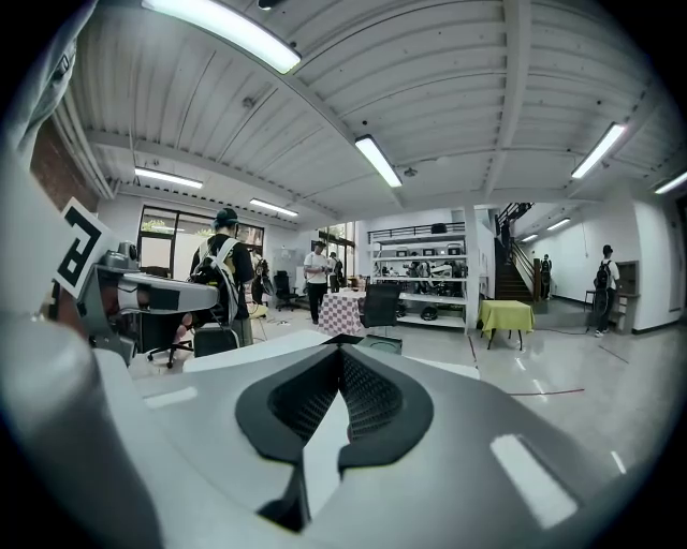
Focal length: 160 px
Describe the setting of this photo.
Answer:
It is a large indoor workshop or lab with white walls, a ribbed white ceiling and a shiny pale floor.
Estimate depth: the spot at pixel (x=439, y=250). (in metres) Answer in JSON.
Answer:
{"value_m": 3.02}
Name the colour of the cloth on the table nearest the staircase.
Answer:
The cloth is yellow-green.
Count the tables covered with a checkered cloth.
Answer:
There is one table with a checkered cloth.
Can you estimate how far the spot at pixel (x=384, y=172) is from the spot at pixel (x=382, y=342)? (in metres) Answer in JSON.
Answer:
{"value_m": 2.27}
What's the depth of the spot at pixel (x=382, y=342) in this frame? (in metres) Answer in JSON.
Answer:
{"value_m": 0.53}
Calculate the distance from the spot at pixel (x=219, y=174) to the spot at pixel (x=347, y=307). (in metres) Answer in JSON.
Answer:
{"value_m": 3.06}
